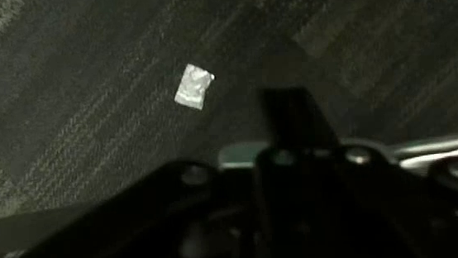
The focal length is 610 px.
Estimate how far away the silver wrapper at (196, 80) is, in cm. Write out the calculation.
Real size ≈ 7.1 cm
Edge pixels: (186, 106), (202, 67)
Size in the image = √((202 − 186)² + (106 − 67)²) = 42 px
Depth = focal length × real size / size in the image = 610 × 7.1 / 42 = 103.1 cm
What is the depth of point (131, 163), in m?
1.060
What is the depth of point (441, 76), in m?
0.955
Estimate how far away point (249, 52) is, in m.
0.998
